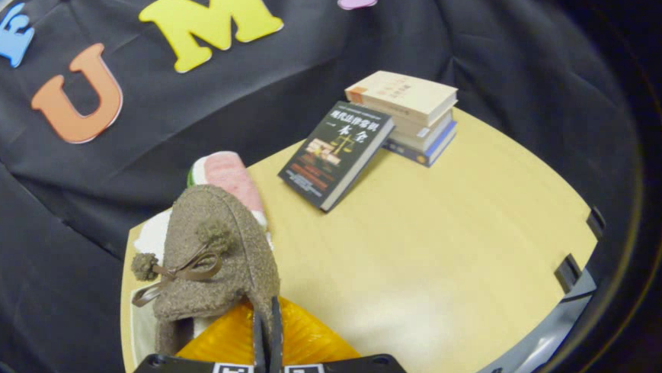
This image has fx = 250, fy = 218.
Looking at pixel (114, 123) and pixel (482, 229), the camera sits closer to pixel (482, 229).
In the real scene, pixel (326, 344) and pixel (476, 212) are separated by 449 mm, point to point.
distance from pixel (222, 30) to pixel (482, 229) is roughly 835 mm
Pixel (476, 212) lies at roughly 424 mm from the camera.
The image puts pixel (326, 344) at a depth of 85 mm.
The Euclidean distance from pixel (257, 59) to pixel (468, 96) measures 937 mm.
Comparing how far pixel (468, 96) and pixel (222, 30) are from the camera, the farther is pixel (468, 96).
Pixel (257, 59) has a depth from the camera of 612 mm.
